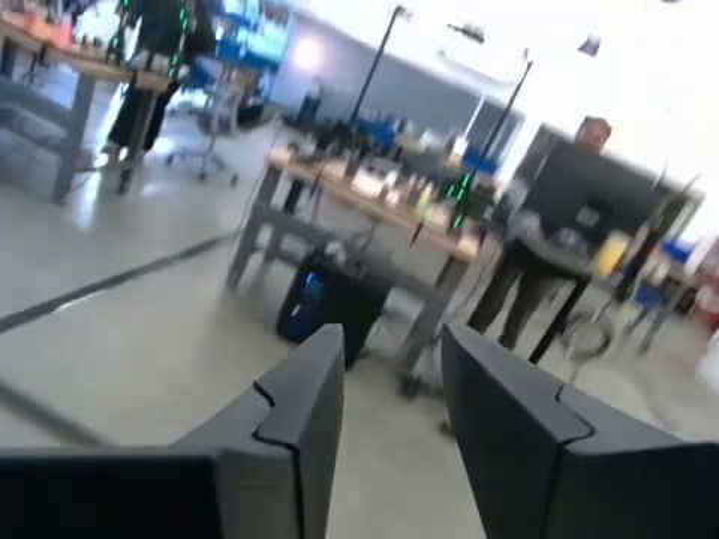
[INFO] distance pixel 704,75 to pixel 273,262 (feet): 12.7
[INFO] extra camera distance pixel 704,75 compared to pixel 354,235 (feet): 4.3
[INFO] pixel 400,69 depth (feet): 13.0
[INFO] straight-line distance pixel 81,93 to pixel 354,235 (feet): 5.7
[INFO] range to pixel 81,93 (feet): 8.9
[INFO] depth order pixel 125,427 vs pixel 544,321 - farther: pixel 544,321
